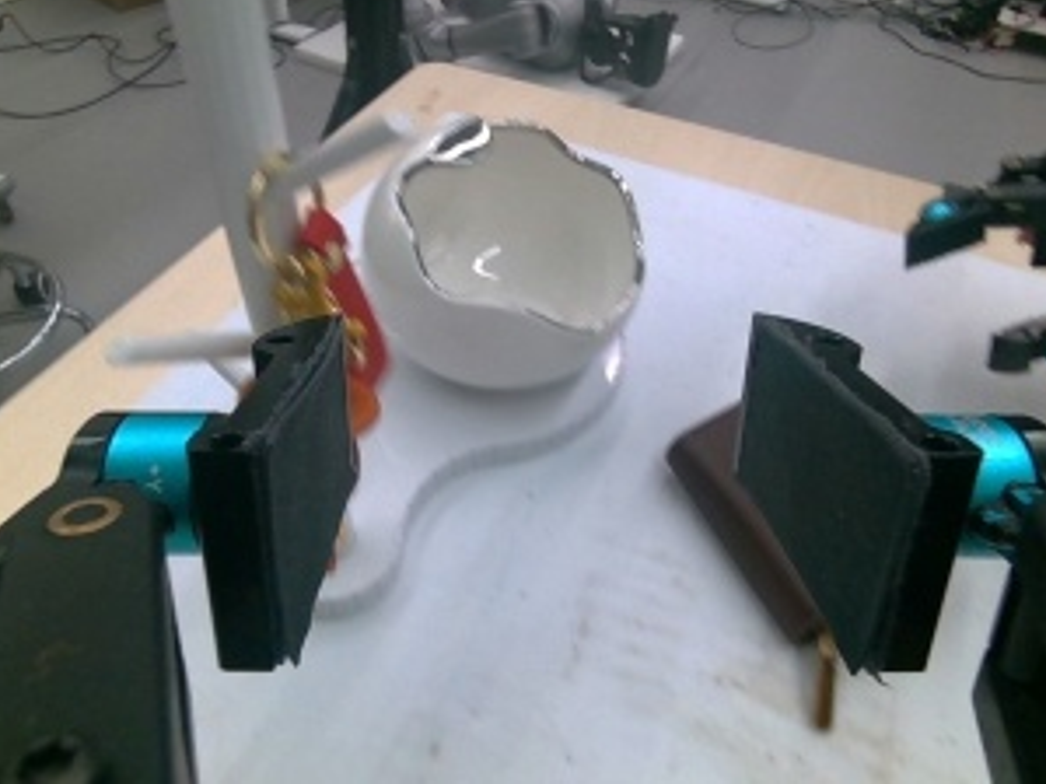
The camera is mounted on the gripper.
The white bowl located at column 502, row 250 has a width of 13.3 cm.
